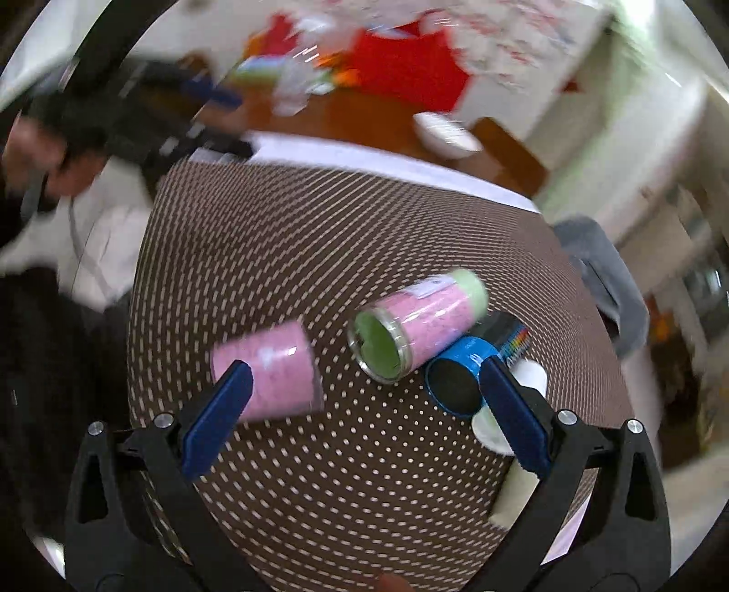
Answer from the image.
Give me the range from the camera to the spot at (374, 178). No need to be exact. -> 417 mm
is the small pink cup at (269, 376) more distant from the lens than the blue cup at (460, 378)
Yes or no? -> No
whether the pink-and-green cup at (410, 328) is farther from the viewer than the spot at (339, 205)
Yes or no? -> No
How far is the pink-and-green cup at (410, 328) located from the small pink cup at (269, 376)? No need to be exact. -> 109 mm
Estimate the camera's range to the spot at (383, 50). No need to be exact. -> 597 mm
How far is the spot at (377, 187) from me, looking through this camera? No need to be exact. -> 407 mm
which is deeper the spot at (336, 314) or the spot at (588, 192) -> The spot at (588, 192)
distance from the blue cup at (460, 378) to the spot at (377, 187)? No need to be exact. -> 300 mm
